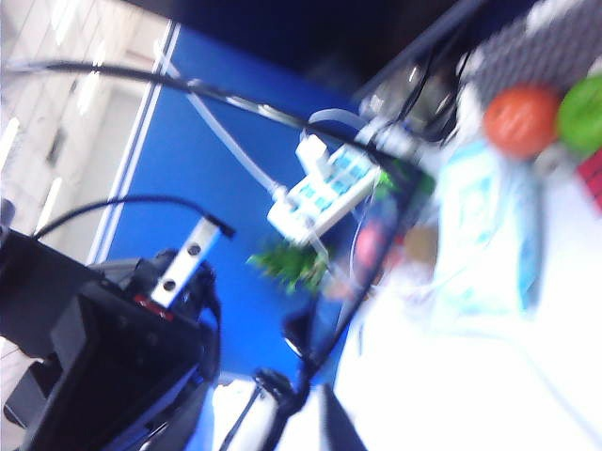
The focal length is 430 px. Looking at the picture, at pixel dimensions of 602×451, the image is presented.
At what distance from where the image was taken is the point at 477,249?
0.490 meters

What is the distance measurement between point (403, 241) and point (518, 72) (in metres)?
0.258

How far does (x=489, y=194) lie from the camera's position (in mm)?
496

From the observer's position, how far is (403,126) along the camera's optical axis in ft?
2.355

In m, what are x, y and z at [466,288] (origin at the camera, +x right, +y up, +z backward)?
(0.184, -0.075, -0.493)

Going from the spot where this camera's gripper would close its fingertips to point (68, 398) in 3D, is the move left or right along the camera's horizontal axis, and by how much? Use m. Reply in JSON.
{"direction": "left", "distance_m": 0.077}

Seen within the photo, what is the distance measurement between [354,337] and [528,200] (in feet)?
1.367

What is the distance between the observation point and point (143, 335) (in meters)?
0.193

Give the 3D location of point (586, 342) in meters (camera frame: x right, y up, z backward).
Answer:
(0.254, -0.107, -0.388)

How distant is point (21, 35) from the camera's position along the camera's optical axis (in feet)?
13.520

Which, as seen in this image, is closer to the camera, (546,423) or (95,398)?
(95,398)

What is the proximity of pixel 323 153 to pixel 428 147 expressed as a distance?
18.0cm

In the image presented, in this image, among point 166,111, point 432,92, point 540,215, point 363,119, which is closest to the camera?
point 540,215

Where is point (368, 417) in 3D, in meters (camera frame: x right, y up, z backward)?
(0.097, -0.302, -0.670)

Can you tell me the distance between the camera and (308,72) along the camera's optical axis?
0.566 meters

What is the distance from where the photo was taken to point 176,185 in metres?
0.721

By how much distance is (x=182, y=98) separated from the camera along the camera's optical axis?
74.6 centimetres

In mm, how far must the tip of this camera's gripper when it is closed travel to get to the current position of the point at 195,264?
122

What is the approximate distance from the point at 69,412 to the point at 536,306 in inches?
17.25

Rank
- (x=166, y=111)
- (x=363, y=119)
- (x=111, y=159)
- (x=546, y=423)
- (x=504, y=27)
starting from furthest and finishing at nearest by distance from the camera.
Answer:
(x=111, y=159), (x=363, y=119), (x=166, y=111), (x=504, y=27), (x=546, y=423)

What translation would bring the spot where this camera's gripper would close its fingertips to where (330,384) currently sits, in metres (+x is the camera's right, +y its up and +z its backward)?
(0.051, -0.243, -0.652)

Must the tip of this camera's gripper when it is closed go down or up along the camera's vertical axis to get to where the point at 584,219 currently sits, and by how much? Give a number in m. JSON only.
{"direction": "up", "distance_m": 0.042}

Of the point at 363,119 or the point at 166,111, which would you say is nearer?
the point at 166,111

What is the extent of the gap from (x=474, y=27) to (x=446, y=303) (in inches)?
14.65

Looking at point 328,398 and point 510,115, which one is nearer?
point 328,398

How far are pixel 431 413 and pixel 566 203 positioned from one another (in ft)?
0.992

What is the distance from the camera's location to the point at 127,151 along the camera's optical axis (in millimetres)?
703
